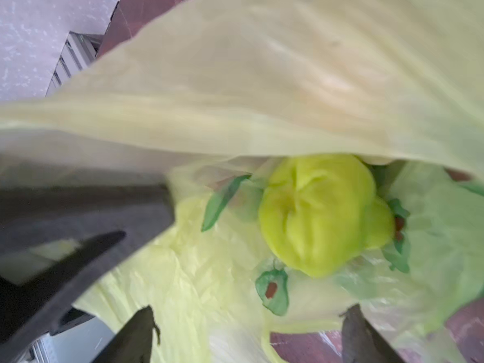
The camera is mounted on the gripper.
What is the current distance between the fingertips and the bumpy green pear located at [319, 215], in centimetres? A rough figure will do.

Around 6 cm, I'd say.

